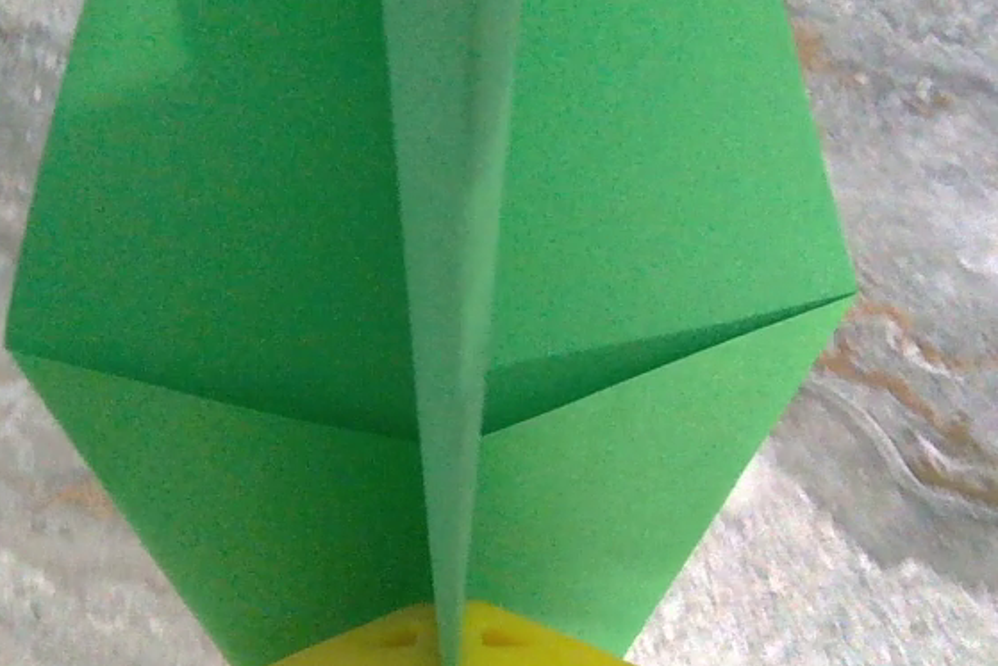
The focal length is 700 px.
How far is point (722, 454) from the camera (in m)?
0.09
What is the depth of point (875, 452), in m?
0.13
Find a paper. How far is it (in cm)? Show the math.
Position in the image: (536, 374)
Edge pixels: (9, 318), (838, 318)
Apparent size = 838 − 9 = 829 px
Actual size ≈ 9.7 cm
Distance = focal length × actual size / apparent size = 700 × 9.7 / 829 = 8.2 cm
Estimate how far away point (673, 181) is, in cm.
7.8
